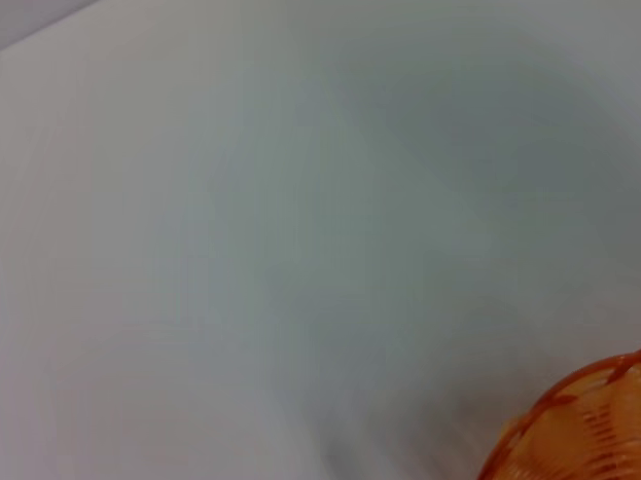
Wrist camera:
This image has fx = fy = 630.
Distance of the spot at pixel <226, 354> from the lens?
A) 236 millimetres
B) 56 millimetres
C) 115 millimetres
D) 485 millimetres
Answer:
A
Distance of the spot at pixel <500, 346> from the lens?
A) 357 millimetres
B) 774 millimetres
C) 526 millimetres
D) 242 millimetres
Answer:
D
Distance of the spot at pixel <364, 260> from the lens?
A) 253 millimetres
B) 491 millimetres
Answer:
A
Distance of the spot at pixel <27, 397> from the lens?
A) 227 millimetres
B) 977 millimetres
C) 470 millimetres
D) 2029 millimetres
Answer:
A
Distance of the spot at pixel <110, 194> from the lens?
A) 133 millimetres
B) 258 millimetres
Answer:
B
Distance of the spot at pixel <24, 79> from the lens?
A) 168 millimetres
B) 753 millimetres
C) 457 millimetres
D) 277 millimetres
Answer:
D
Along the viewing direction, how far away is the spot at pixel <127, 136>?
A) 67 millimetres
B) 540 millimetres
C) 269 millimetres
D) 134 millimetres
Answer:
C
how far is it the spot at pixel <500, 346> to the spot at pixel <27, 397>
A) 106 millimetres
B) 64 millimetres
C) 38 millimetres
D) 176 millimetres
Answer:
D
